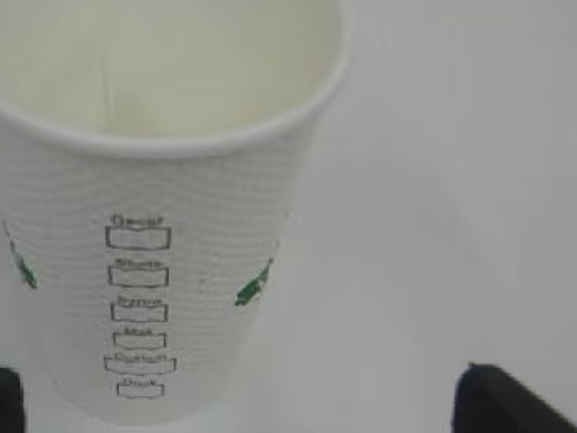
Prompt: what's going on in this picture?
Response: a white paper cup with printed checkboxes and green markings sits on a plain pale surface, with dark gripper tips at the bottom corners.

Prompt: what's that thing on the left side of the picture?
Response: a white paper cup

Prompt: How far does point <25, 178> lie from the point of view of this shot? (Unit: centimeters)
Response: About 14.6 cm.

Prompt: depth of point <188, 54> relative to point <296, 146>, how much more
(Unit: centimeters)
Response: The gap is 6.2 cm.

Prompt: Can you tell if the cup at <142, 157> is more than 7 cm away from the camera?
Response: Yes.

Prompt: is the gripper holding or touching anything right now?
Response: no, it doesn't look like it's holding or touching anything.

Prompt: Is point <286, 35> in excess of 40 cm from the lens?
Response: No.

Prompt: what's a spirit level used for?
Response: it's used to check whether a surface is perfectly horizontal or vertical.

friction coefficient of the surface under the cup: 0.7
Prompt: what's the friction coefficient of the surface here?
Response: the friction coefficient of the surface is 0.7.

